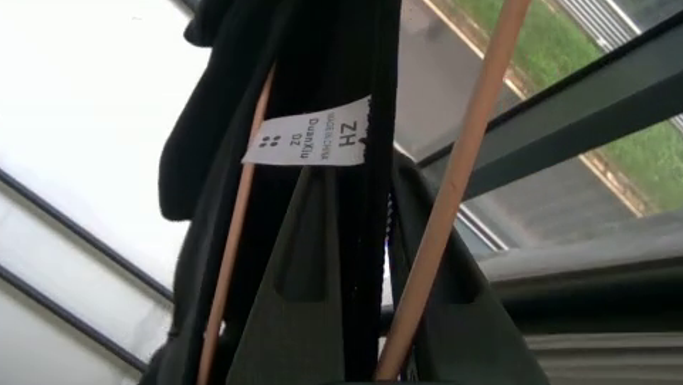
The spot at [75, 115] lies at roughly 1011 millimetres from the camera.
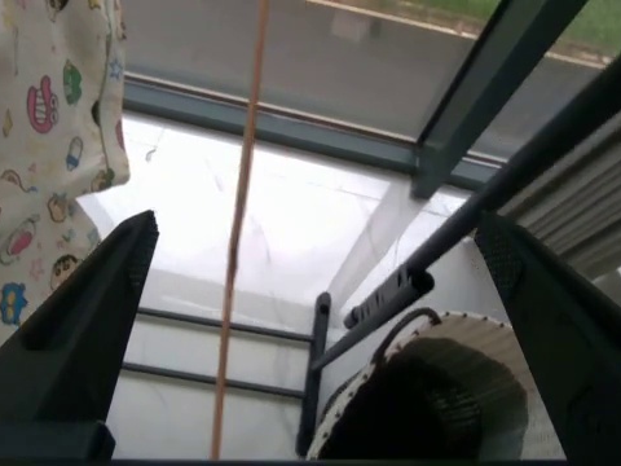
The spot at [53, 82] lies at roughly 433 millimetres from the camera.
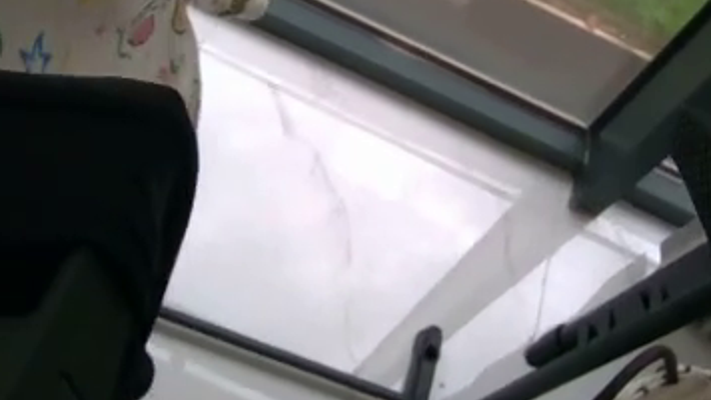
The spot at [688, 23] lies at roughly 1154 millimetres from the camera.
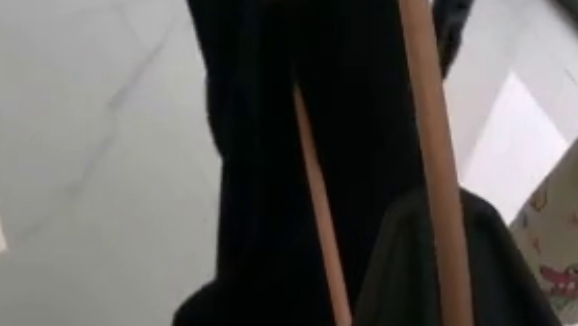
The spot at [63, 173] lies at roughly 1168 millimetres from the camera.
